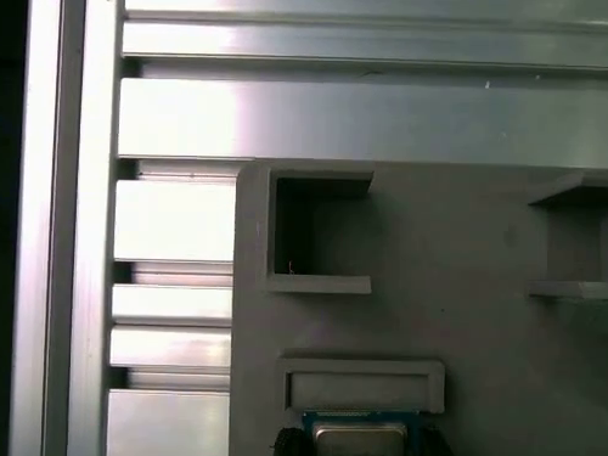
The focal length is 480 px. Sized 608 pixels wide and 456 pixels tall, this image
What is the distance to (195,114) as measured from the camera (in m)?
0.191

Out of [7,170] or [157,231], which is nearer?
[157,231]

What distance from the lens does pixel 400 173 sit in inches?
7.04

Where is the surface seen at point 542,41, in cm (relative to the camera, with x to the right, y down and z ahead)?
(9.4, -7.3, 18.7)

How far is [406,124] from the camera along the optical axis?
18.6 cm

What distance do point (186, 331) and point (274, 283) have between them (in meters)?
0.065

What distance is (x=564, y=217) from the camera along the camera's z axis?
0.173m

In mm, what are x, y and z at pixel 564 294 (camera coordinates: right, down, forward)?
(81, 21, 142)

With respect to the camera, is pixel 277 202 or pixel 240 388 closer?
pixel 277 202

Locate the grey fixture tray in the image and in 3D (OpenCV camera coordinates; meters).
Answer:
[491,325], at (0.069, 0.036, 0.171)

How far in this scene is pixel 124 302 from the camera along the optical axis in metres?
0.187

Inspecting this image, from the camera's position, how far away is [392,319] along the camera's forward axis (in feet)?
0.568

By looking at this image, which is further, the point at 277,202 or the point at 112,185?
the point at 112,185

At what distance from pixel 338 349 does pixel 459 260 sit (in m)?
0.055

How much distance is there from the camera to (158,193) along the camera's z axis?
190 mm

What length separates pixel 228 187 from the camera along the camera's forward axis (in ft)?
0.618

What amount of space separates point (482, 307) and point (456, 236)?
0.028 metres

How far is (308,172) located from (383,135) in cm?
5.4
